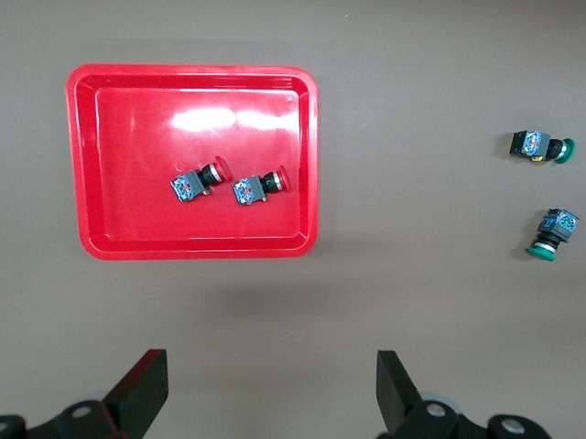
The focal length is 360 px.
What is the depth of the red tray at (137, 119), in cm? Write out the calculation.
Real size ≈ 33.4 cm
Opposite edges: (72, 162), (318, 162)
Size in the image = 318 − 72 = 246 px
Distance from the camera = focal length × real size ÷ size in the image = 360 × 33.4 ÷ 246 = 48.9 cm
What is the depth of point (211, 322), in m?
0.549
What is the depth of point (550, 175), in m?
0.552
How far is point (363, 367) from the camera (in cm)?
57.9
